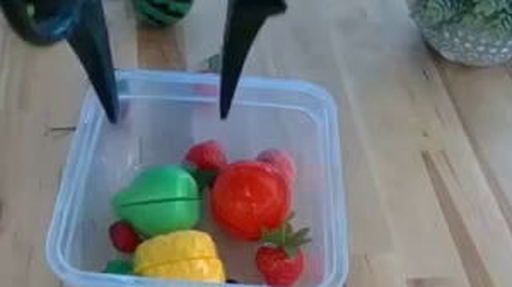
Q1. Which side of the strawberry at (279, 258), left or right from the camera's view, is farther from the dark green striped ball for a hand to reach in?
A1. right

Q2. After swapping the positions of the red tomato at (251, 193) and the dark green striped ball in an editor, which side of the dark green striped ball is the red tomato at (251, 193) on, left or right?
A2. left

